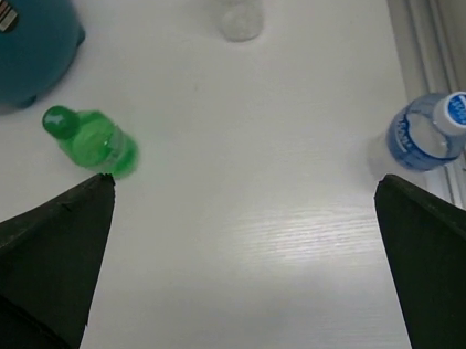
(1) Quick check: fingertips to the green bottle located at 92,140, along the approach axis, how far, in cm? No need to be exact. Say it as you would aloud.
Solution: twenty centimetres
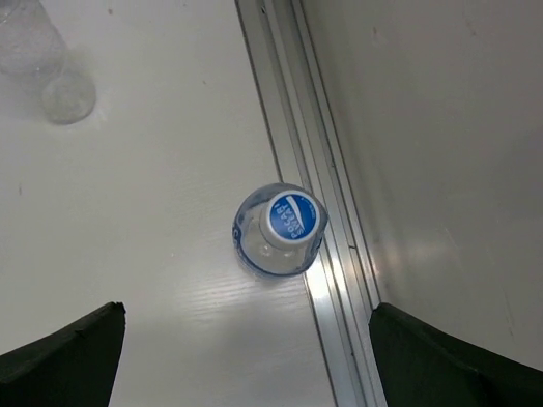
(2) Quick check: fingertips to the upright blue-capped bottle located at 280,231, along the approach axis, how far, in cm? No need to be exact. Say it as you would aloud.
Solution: seven centimetres
